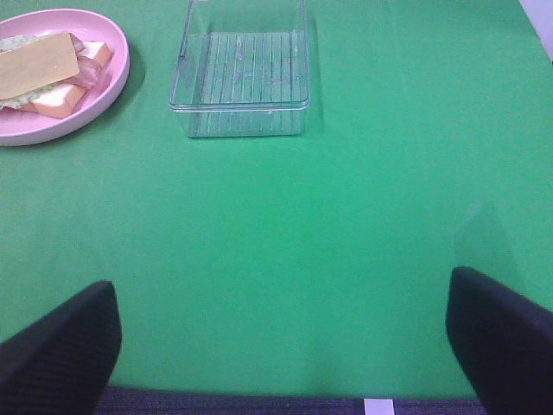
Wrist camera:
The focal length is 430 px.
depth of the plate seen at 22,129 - 44.6 centimetres.
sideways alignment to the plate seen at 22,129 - Left: 25.3 centimetres.
